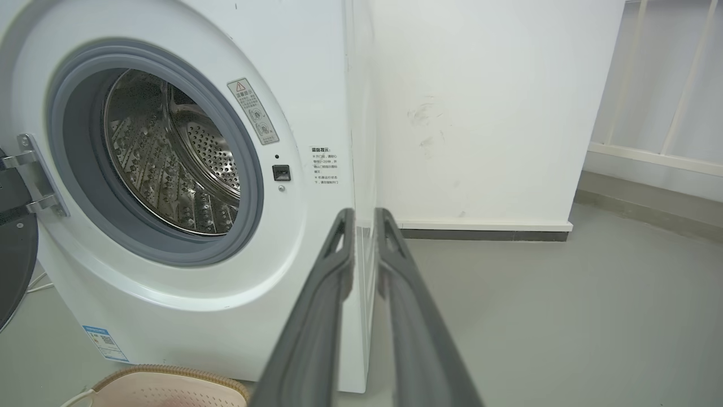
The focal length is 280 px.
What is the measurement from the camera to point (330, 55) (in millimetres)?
293

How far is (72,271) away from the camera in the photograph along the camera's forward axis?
0.494 metres

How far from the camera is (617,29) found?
28.51 inches

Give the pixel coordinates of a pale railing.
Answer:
[686, 85]

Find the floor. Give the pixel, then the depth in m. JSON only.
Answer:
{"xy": [452, 294], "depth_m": 0.813}

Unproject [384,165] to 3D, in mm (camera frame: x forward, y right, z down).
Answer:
(970, 87, -118)

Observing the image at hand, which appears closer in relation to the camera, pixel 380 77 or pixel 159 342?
pixel 159 342

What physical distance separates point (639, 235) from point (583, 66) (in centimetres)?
69.6

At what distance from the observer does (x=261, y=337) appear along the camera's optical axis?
50.4 centimetres

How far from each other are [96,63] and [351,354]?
0.576 metres

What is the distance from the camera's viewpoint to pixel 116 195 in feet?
1.651

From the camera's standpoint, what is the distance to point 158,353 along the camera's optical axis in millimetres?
574

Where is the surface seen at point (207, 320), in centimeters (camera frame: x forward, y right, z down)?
(50.1, -27.9, 22.1)

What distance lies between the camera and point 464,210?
101.0cm

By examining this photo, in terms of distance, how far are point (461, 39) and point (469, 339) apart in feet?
2.646

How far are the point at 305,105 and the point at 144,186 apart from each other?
47.1 centimetres

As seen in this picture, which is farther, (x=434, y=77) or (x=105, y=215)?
(x=434, y=77)

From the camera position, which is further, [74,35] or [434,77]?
[434,77]

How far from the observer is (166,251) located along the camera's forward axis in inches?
18.50
